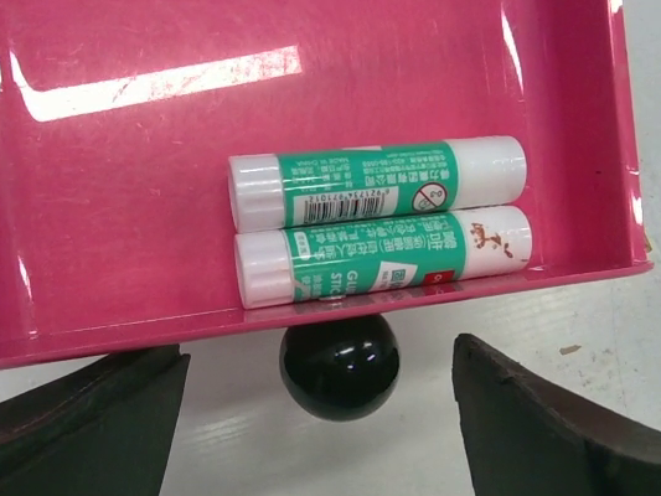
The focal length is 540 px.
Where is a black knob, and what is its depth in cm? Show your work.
Position in the image: (337, 352)
Edges: (283, 378), (398, 362)
Span in the image = √((398 - 283)² + (378 - 362)²) = 116 px
True span ≈ 2.8 cm
Distance from the camera = focal length × true span / span in the image = 540 × 2.8 / 116 = 13.0 cm
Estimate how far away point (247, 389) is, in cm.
23.2
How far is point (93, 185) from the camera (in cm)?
13.3
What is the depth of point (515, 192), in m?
0.15
